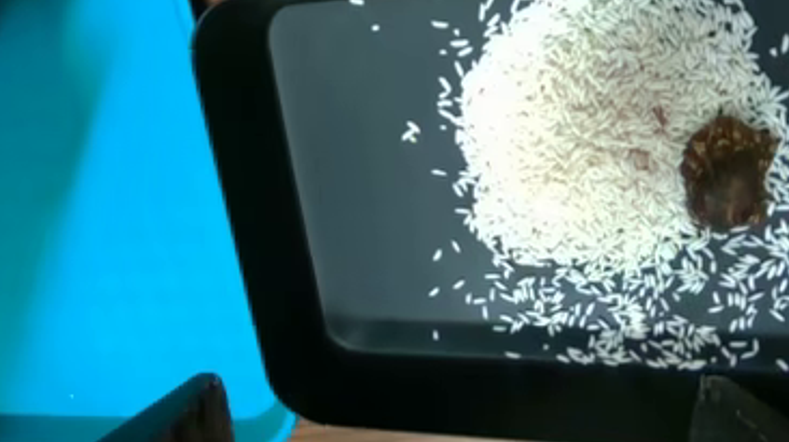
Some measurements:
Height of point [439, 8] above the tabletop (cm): 0.0
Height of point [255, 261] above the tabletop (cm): 3.2
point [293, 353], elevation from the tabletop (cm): 2.1
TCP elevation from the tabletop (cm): 19.0
